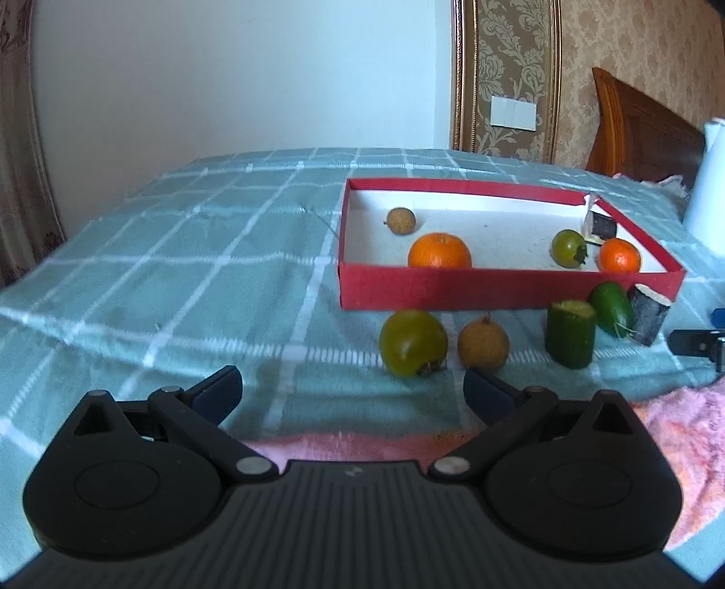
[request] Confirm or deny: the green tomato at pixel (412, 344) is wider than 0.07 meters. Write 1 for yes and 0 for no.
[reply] 0
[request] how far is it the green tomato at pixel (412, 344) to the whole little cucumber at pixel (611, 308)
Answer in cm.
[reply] 15 centimeters
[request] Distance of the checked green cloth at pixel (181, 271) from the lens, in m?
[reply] 0.26 meters
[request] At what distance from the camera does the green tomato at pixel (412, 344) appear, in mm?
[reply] 153 millimeters
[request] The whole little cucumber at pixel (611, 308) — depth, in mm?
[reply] 179 millimeters
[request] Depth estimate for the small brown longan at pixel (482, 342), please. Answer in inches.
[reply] 6 inches
